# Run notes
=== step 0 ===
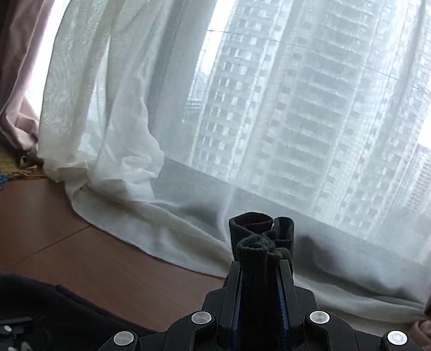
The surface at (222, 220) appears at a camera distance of 49.5 centimetres.
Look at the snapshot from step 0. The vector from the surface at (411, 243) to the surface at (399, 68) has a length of 31.1 centimetres.
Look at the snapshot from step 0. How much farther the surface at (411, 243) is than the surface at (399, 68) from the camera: 8.1 centimetres.
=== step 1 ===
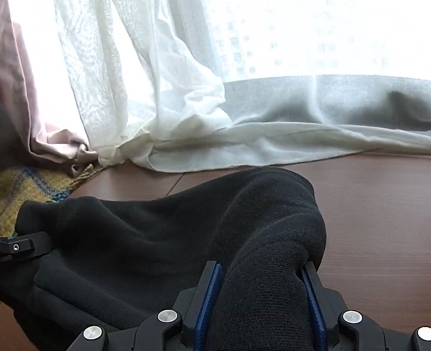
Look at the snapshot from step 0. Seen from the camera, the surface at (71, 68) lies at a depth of 44.0 centimetres.
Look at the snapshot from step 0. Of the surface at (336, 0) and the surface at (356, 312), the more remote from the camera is the surface at (356, 312).
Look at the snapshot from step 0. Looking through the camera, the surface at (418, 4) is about 21.8 centimetres away.
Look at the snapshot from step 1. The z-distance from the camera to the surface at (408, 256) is 20.4 centimetres.
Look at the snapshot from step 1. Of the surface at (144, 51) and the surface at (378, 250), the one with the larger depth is the surface at (144, 51).
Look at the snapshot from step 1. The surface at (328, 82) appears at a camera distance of 41.1 centimetres.
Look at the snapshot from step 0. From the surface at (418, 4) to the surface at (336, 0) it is 12.6 centimetres.
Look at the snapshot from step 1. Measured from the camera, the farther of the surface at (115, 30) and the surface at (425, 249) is the surface at (115, 30).
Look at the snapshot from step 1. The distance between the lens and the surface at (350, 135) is 38.6 centimetres.
